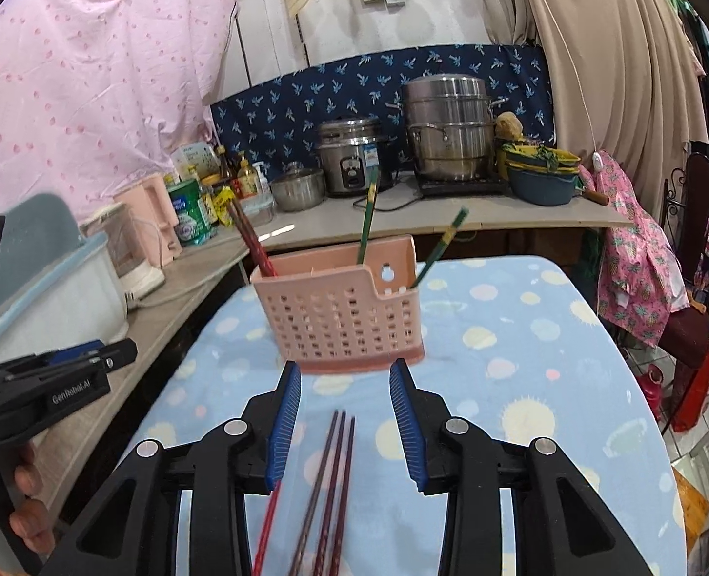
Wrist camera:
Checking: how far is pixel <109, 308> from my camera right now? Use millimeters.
380 millimeters.

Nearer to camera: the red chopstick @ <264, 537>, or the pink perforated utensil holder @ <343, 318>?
The red chopstick, by the look of it.

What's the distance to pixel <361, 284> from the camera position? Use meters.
It's roughly 0.313 meters from the lens.

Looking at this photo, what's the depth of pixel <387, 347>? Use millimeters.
Approximately 360 millimeters.

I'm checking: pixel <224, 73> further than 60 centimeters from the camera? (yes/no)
Yes

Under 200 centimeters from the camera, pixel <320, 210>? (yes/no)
Yes

